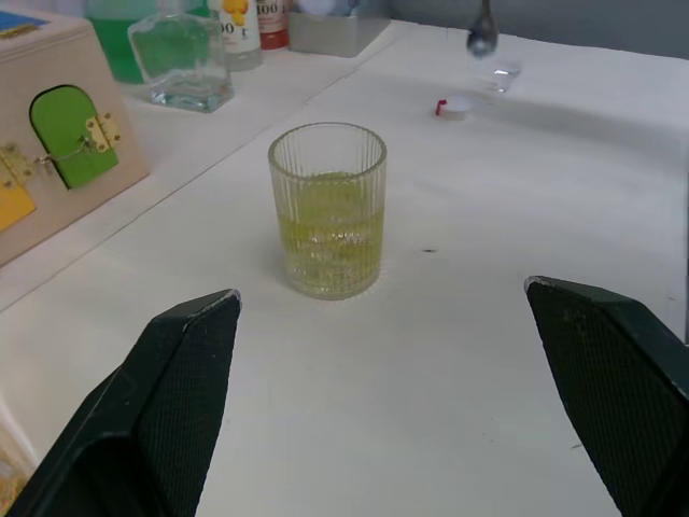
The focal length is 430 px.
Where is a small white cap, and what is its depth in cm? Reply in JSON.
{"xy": [453, 108], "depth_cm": 45.2}
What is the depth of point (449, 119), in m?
0.454
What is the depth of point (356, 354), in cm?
25.4
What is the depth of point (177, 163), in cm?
40.7
